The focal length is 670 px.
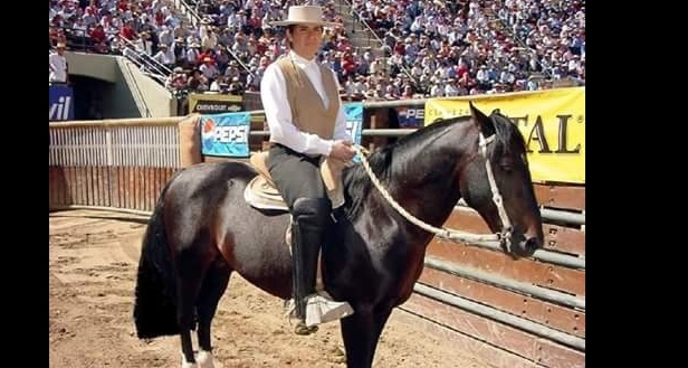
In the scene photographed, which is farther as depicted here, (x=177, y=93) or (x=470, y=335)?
(x=177, y=93)

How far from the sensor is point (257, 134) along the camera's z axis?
995 centimetres

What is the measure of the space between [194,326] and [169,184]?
1.07m

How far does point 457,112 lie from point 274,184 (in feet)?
7.80

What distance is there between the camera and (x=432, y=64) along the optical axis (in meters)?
25.1

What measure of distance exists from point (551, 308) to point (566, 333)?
225mm

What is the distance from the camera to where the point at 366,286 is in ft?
12.4

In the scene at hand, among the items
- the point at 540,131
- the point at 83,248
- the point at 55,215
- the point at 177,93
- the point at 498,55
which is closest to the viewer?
the point at 540,131

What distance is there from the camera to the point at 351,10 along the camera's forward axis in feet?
94.4

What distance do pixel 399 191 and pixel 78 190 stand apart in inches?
442

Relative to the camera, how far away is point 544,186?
204 inches

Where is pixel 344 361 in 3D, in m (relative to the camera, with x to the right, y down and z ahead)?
(0.00, 1.45, 5.50)

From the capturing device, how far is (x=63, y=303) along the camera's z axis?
680cm

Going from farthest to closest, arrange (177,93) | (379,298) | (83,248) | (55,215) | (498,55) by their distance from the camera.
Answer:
(498,55) → (177,93) → (55,215) → (83,248) → (379,298)

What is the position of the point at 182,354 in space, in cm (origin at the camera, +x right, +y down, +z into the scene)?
(-118, 125, 491)

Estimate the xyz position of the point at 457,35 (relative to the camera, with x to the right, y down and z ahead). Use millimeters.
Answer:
(4622, -6062, 27555)

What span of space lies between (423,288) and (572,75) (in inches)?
776

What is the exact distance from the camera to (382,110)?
7.15 metres

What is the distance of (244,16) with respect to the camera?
23261 mm

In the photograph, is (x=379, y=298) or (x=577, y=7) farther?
(x=577, y=7)

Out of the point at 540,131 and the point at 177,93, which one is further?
the point at 177,93

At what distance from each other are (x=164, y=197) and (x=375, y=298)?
80.3 inches

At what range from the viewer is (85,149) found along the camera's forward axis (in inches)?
523
